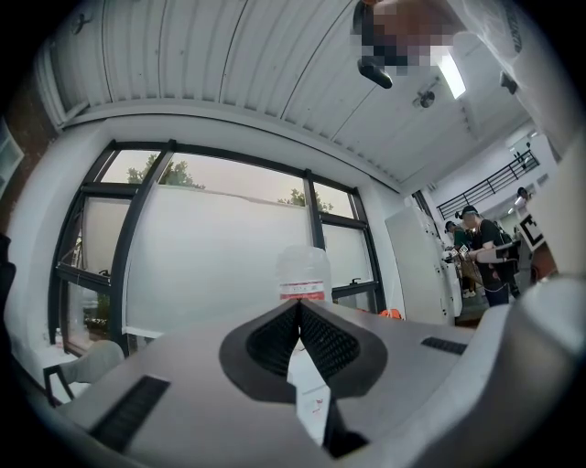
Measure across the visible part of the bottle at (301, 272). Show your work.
Real size ≈ 24.5 cm
Edge pixels: (276, 272), (330, 273)
Size in the image = sqrt((330 - 276)^2 + (273 - 272)^2) = 54 px
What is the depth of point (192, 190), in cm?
107.4
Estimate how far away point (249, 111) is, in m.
1.15
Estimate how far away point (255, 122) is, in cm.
116.6
